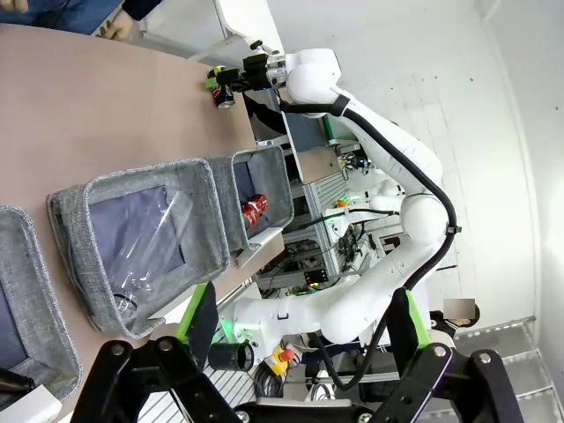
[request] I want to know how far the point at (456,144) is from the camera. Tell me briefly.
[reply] Around 285cm.
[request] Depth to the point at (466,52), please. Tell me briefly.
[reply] Maybe 255cm.
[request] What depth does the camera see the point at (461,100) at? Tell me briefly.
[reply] Depth: 272cm.
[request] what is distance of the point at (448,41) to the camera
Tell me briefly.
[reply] Roughly 259cm from the viewpoint.
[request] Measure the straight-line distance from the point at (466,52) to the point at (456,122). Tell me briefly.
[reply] The distance is about 78cm.
